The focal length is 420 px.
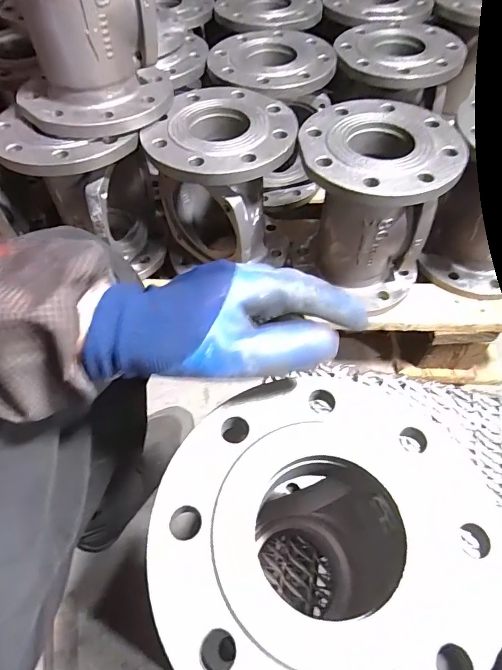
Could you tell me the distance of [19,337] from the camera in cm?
22.5

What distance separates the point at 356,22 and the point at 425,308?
1.559 ft

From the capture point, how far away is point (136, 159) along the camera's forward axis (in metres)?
0.615

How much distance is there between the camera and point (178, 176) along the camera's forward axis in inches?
19.33

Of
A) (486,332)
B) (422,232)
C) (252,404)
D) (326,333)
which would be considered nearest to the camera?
(326,333)

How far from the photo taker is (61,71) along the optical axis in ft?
1.623

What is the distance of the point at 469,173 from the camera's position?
578mm

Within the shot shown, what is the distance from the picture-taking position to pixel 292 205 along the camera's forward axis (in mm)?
761

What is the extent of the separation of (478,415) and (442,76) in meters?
0.460

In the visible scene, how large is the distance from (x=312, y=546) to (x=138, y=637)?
1.032 ft

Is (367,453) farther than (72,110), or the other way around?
(72,110)

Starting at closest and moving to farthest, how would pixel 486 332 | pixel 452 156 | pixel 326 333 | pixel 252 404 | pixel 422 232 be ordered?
1. pixel 326 333
2. pixel 252 404
3. pixel 452 156
4. pixel 422 232
5. pixel 486 332

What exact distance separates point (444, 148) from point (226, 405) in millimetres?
407

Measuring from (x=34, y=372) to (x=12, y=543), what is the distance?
0.142m

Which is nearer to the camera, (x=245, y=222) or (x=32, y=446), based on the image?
(x=32, y=446)

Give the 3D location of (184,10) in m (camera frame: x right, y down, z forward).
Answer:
(-0.116, -0.568, 0.741)

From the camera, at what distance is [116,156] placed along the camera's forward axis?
0.513 meters

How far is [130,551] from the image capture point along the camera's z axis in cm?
62.0

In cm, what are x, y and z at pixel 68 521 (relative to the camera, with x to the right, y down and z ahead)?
(-14.5, 14.8, 33.6)

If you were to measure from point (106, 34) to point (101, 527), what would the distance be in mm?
604

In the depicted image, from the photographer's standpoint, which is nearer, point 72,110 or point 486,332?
point 72,110

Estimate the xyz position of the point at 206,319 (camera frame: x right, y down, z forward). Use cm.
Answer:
(-2.5, -0.9, 23.6)

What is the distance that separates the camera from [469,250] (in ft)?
2.056
